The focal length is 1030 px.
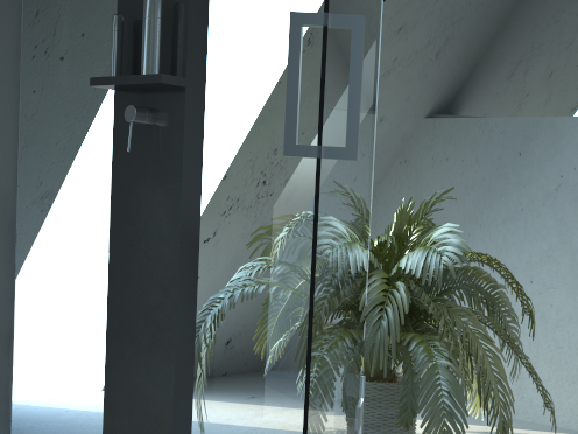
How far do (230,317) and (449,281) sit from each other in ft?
4.22

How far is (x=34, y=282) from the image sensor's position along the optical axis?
9.36 ft

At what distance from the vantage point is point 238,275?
7.66 ft

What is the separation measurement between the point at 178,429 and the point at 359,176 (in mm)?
977

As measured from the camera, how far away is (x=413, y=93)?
4307mm

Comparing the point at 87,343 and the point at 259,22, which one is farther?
the point at 87,343

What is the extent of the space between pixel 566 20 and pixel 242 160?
7.52 feet

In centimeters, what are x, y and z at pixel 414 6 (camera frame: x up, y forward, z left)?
(79, 394, -47)

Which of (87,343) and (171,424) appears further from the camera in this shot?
(87,343)

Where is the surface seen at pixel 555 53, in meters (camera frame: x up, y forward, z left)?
(0.67, 4.19, -1.08)

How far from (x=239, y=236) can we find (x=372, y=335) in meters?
0.72

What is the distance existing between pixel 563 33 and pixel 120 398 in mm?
2535

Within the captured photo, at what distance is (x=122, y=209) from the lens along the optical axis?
2.51 m

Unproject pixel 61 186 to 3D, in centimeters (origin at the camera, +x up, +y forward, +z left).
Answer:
(8, 278, 59)

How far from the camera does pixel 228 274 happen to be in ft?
7.72

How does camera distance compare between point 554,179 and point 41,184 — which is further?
point 554,179

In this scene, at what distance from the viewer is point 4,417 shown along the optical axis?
2.91 meters

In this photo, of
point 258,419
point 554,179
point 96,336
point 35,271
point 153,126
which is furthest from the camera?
point 554,179

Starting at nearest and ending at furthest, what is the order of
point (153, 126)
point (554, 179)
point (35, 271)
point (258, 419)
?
1. point (258, 419)
2. point (153, 126)
3. point (35, 271)
4. point (554, 179)

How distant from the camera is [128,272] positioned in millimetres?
2491

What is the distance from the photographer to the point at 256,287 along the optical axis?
2.29 m

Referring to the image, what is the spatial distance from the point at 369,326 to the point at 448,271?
1.86 ft

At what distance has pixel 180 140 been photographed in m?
2.38
